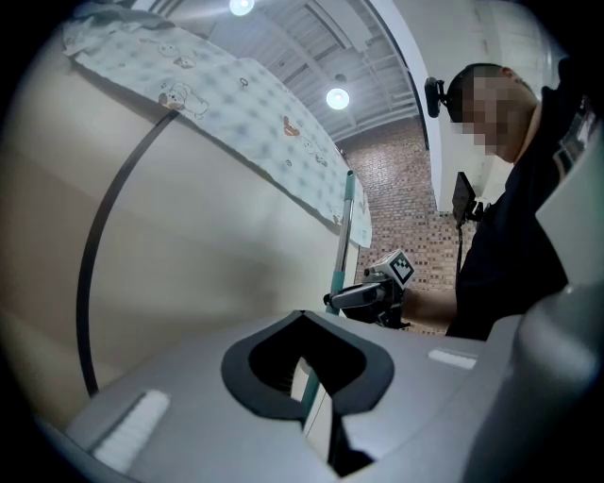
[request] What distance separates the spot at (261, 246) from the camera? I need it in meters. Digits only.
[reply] 0.331
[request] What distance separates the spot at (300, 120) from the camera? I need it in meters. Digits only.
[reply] 0.434
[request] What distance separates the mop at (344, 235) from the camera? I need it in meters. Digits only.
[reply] 0.297
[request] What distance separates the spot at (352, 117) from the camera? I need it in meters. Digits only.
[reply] 3.198
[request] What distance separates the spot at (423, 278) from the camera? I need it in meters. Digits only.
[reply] 1.574
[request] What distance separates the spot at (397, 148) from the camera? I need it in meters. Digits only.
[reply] 2.453
